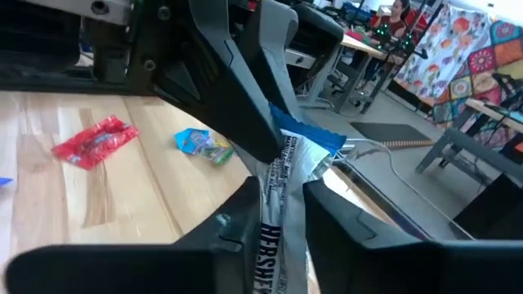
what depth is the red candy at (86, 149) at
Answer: 351 mm.
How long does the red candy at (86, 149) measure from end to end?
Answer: Roughly 104 mm at its longest.
